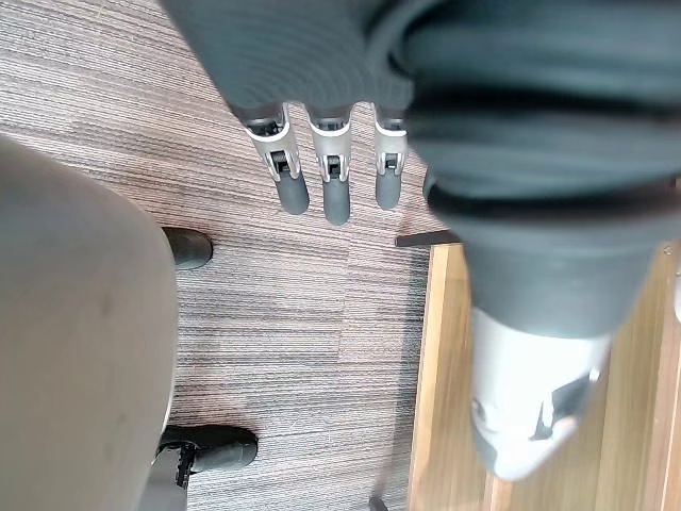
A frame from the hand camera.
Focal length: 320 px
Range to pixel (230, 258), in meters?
0.523 meters
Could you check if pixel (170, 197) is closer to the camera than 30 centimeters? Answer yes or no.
no
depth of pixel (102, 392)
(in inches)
4.5 inches
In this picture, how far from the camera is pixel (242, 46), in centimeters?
6.4 centimeters
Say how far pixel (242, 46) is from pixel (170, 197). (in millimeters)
493 millimeters
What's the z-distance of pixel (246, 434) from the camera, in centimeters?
53.7 centimeters
